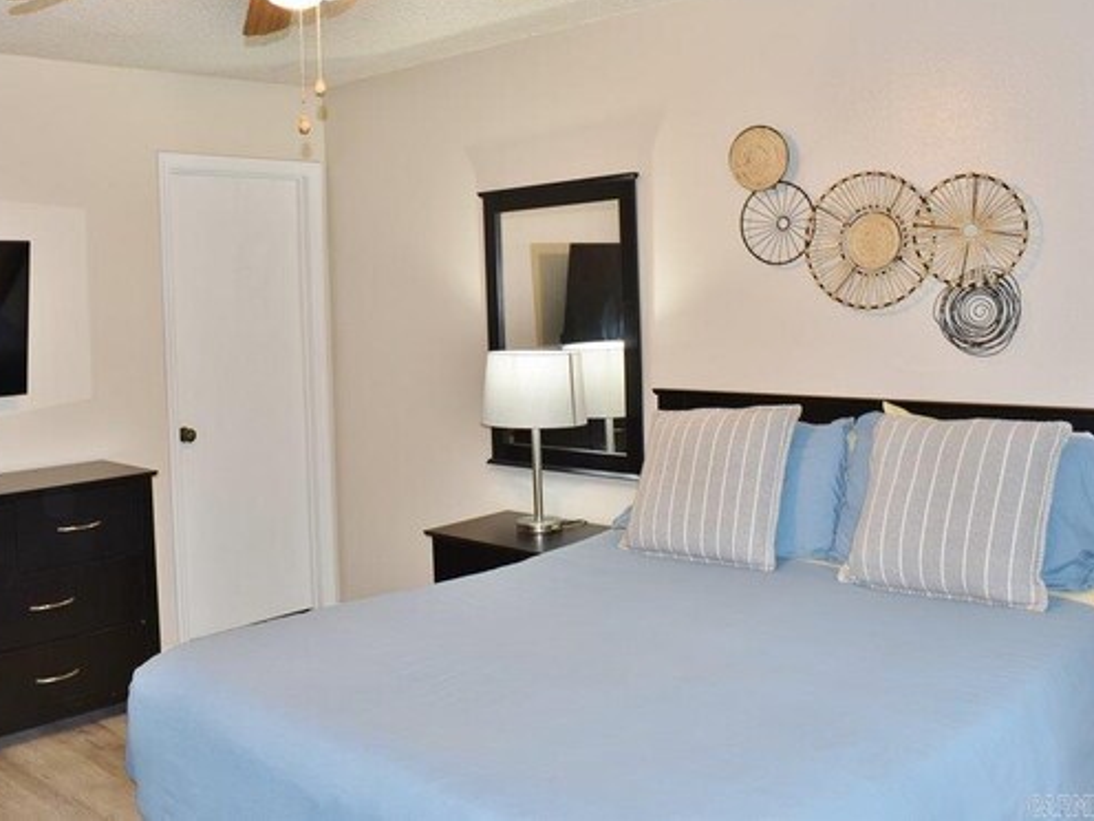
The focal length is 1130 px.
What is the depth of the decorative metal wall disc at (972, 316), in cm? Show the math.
Edges: (933, 316), (1021, 316)
True span ≈ 24.8 cm
Apparent span = 1021 - 933 = 88 px
Depth = focal length × true span / apparent span = 1130 × 24.8 / 88 = 318.5 cm
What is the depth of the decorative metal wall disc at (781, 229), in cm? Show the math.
Edges: (779, 182), (778, 266)
True span ≈ 27.1 cm
Apparent span = √((779 - 778)² + (266 - 182)²) = 84 px
Depth = focal length × true span / apparent span = 1130 × 27.1 / 84 = 364.6 cm
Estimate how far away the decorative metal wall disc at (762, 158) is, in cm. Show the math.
Edges: (756, 124), (756, 192)
True span ≈ 21.8 cm
Apparent span = 192 - 124 = 68 px
Depth = focal length × true span / apparent span = 1130 × 21.8 / 68 = 362.3 cm
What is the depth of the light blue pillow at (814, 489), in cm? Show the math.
Edges: (823, 424), (803, 558)
True span ≈ 38.2 cm
Apparent span = √((823 - 803)² + (558 - 424)²) = 135 px
Depth = focal length × true span / apparent span = 1130 × 38.2 / 135 = 319.7 cm
